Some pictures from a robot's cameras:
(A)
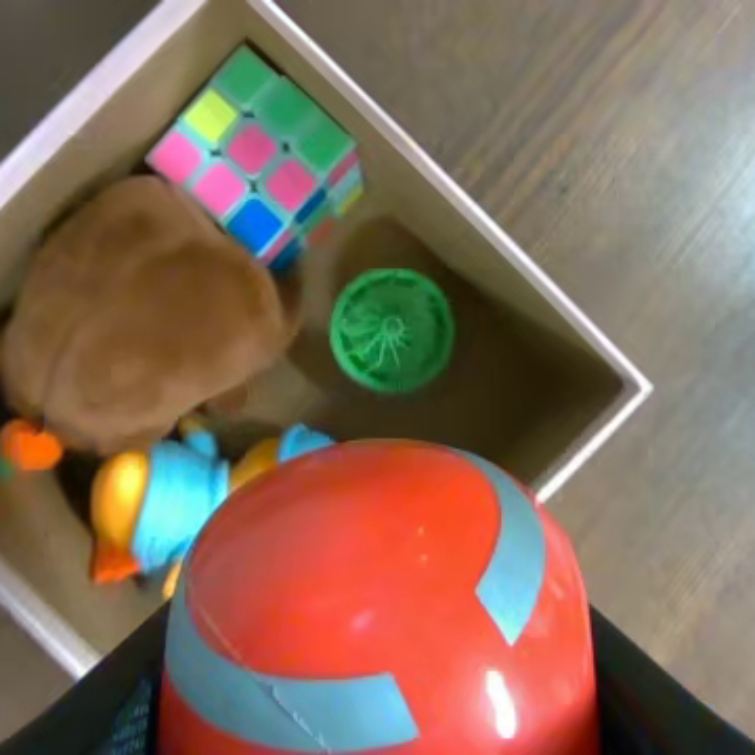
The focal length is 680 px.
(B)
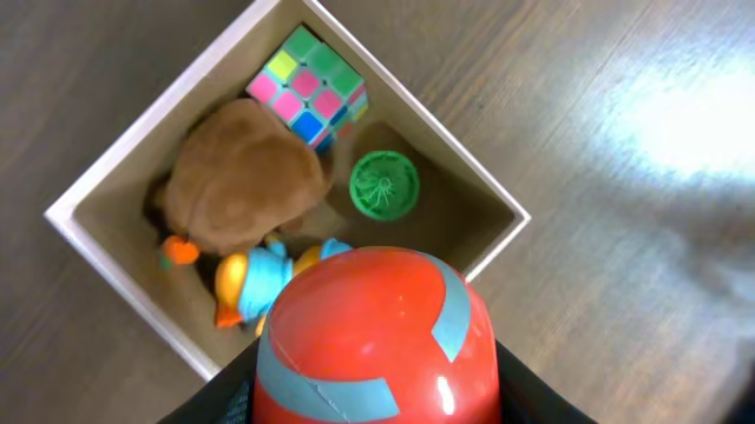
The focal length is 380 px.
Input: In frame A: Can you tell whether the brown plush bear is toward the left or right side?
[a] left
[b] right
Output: [a] left
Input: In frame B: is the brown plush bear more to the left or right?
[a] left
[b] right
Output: [a] left
